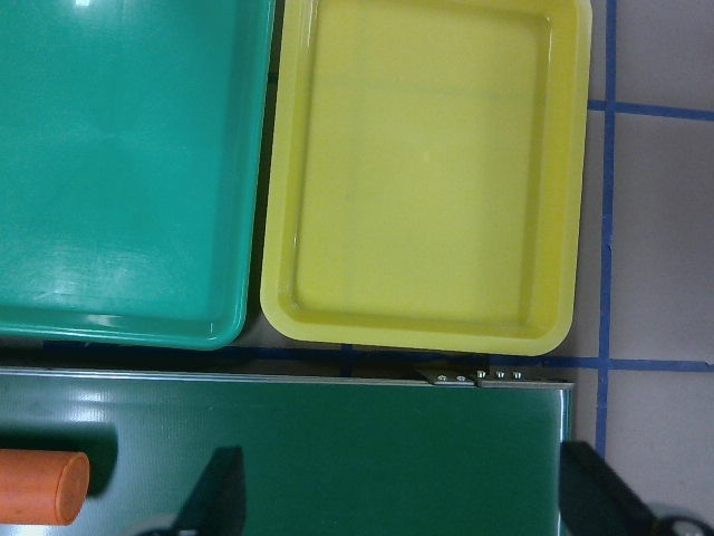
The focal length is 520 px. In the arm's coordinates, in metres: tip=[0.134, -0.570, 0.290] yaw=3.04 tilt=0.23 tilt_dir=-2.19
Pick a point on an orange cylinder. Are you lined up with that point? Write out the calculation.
Orange cylinder: at (42, 482)
Spot straight below the gripper: (338, 364)
Offset right in the image ~ -0.200 m
Offset up in the image ~ -0.061 m
Image right, in the arm's axes = (cos(yaw), sin(yaw)) = (cos(3.04), sin(3.04)) = (-0.995, 0.101)
Image up, in the arm's axes = (-sin(yaw), cos(yaw)) = (-0.101, -0.995)
Move = offset right * image right + offset up * image up = -0.200 * (-0.995, 0.101) + (-0.061) * (-0.101, -0.995) = (0.205, 0.040) m
New position = tip + move = (0.134, -0.570) + (0.205, 0.040) = (0.339, -0.530) m
Length of the move = sqrt(0.205**2 + 0.040**2) = 0.209 m
Lined up (within 0.02 m)? 0.209 >= 0.02, so no
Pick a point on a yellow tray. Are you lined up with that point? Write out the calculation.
Yellow tray: at (427, 175)
Spot straight below the gripper: (338, 364)
Offset right in the image ~ 0.082 m
Offset up in the image ~ 0.163 m
Image right, in the arm's axes = (cos(yaw), sin(yaw)) = (cos(3.04), sin(3.04)) = (-0.995, 0.101)
Image up, in the arm's axes = (-sin(yaw), cos(yaw)) = (-0.101, -0.995)
Move = offset right * image right + offset up * image up = 0.082 * (-0.995, 0.101) + 0.163 * (-0.101, -0.995) = (-0.098, -0.154) m
New position = tip + move = (0.134, -0.570) + (-0.098, -0.154) = (0.036, -0.724) m
Length of the move = sqrt((-0.098)**2 + (-0.154)**2) = 0.183 m
Lined up (within 0.02 m)? 0.183 >= 0.02, so no
